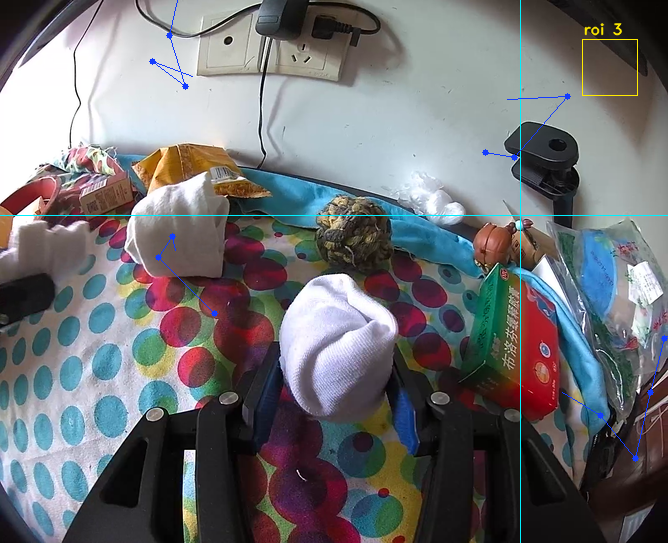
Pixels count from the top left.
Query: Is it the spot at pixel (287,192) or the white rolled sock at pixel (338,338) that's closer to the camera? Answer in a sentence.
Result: Of the spot at pixel (287,192) and the white rolled sock at pixel (338,338), the camera is closer to the white rolled sock at pixel (338,338).
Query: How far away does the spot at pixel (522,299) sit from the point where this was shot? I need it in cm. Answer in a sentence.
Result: The estimated depth of the spot at pixel (522,299) from the camera is 16.0cm.
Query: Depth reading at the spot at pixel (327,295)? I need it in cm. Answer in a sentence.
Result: The scene depth at the spot at pixel (327,295) is 10.5cm.
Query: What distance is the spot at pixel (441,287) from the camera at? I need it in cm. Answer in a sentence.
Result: The depth of the spot at pixel (441,287) is 19.4cm.
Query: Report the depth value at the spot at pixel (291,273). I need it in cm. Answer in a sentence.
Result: The scene depth at the spot at pixel (291,273) is 17.5cm.
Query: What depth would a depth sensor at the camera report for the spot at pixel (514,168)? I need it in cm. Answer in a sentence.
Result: From the lens, the spot at pixel (514,168) is about 21.1cm away.
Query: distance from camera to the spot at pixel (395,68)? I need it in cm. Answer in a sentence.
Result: The estimated depth of the spot at pixel (395,68) from the camera is 18.2cm.
